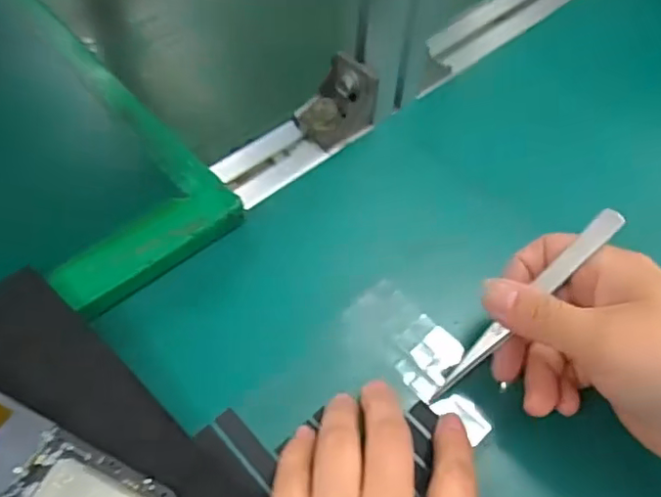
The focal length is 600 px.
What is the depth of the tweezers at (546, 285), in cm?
28.1
